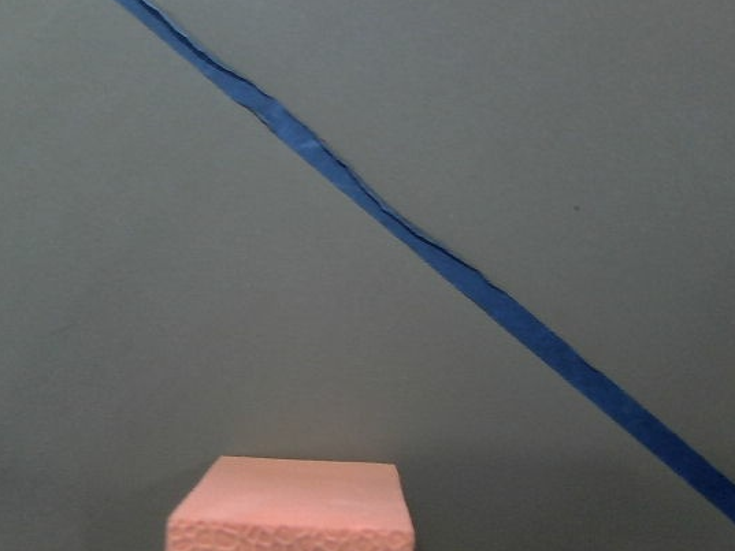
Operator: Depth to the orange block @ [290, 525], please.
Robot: 15.0 centimetres
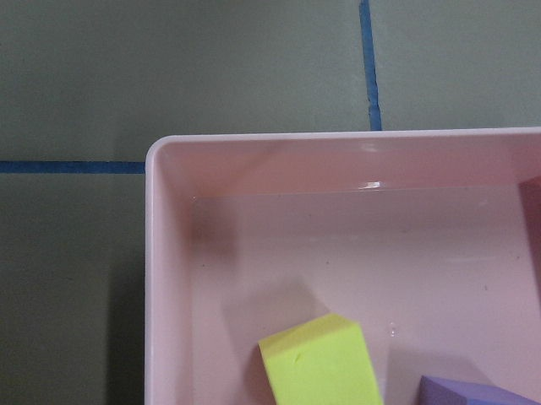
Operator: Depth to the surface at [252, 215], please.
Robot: 31.5 centimetres
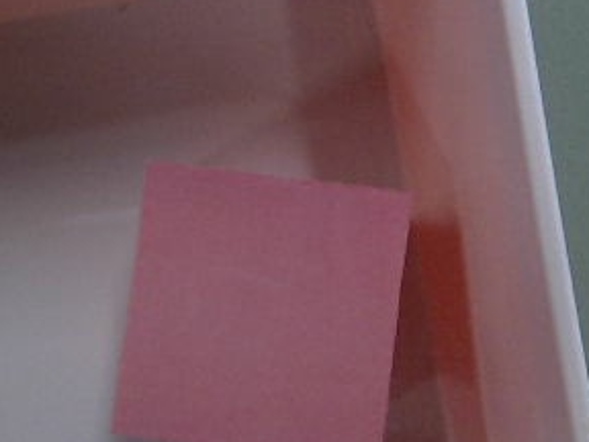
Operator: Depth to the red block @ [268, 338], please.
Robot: 21.2 centimetres
